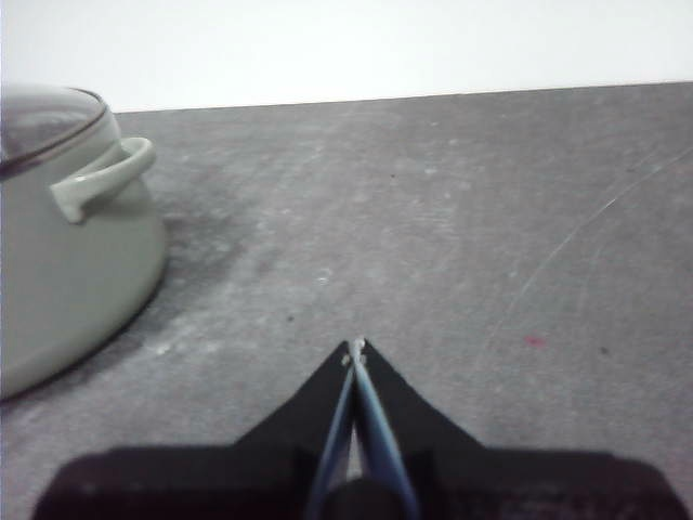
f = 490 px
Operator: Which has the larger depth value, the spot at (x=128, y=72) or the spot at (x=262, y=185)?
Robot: spot at (x=128, y=72)
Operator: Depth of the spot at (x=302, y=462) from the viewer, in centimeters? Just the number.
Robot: 6.3
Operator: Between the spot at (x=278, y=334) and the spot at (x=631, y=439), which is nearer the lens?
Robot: spot at (x=631, y=439)
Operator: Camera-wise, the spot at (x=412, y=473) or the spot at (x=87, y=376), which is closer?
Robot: spot at (x=412, y=473)
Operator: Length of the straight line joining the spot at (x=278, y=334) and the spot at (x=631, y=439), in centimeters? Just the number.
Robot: 21.0
